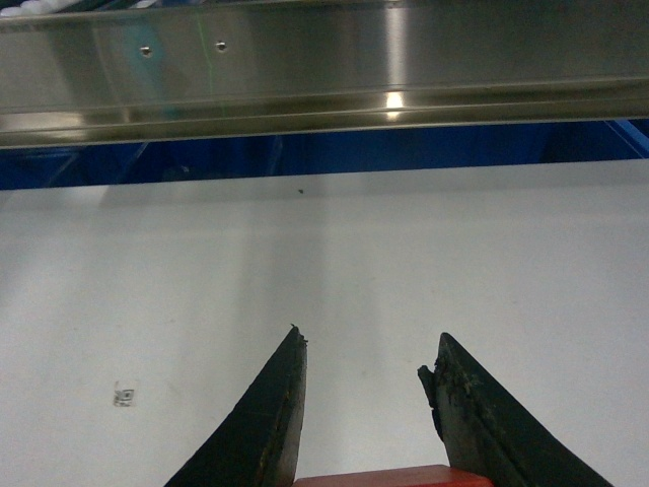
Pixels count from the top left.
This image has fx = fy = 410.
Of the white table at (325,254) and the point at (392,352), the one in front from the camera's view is the point at (392,352).
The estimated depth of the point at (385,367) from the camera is 0.30 m.
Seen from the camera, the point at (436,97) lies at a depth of 0.33 m.
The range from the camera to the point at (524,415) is 0.07 m.
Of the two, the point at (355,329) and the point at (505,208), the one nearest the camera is the point at (355,329).
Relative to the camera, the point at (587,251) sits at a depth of 0.36 m.
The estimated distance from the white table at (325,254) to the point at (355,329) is 0.08 m.
